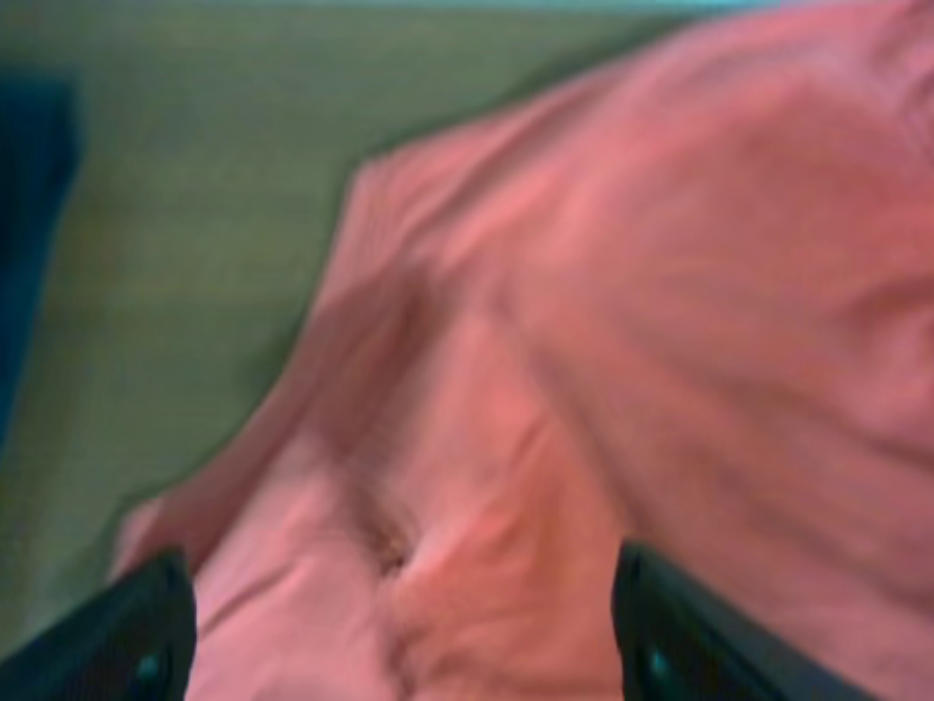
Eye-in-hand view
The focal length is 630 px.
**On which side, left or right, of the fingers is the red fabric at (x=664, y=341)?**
right

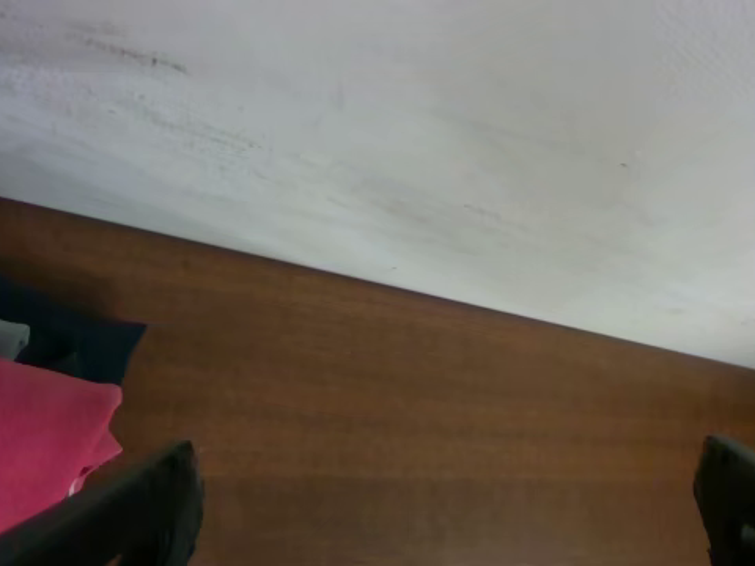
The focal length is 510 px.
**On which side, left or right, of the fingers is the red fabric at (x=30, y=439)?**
left

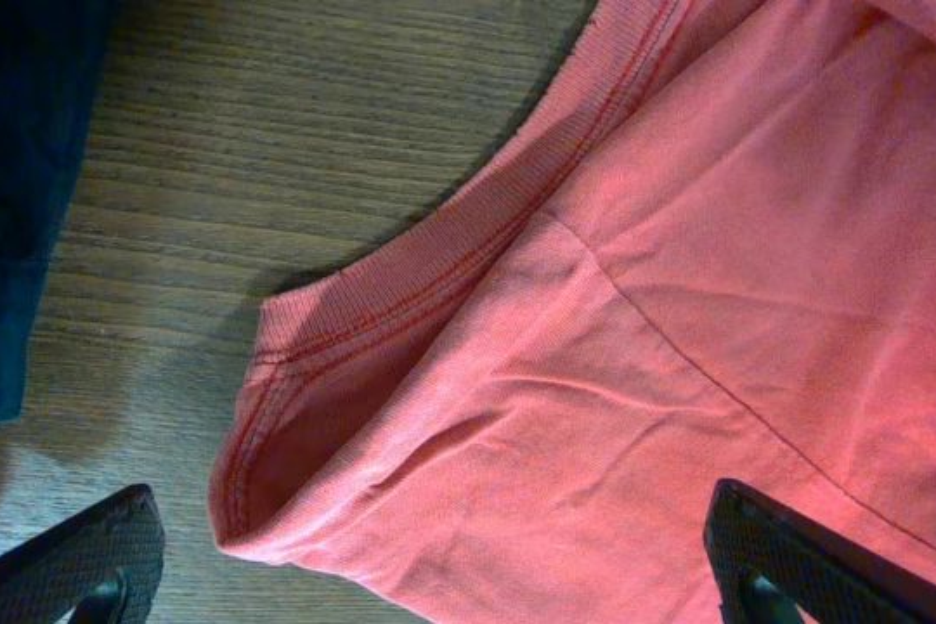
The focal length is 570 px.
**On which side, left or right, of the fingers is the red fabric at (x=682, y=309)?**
right

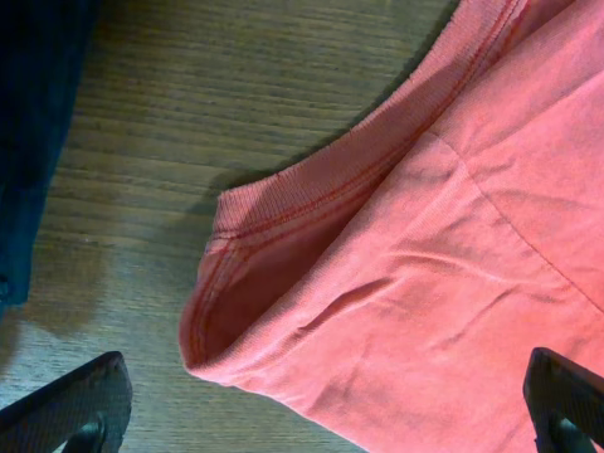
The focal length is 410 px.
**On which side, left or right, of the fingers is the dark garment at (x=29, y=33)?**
left

